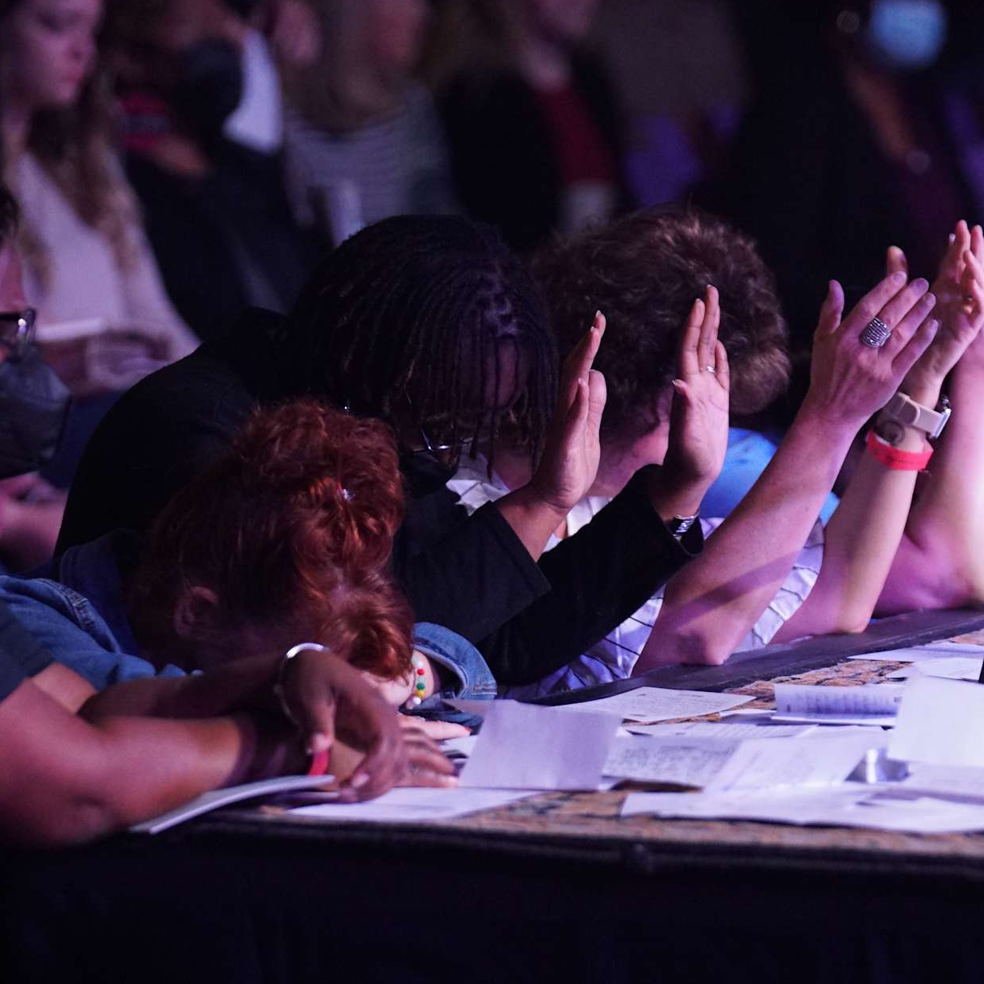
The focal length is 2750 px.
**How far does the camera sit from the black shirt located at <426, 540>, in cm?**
274.0

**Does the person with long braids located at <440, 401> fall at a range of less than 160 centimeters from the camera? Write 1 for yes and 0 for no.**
0

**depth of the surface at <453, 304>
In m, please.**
2.640

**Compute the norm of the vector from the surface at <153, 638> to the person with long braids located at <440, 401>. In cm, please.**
39.1

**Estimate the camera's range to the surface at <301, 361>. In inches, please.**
105.7

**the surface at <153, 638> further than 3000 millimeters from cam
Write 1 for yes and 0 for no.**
0

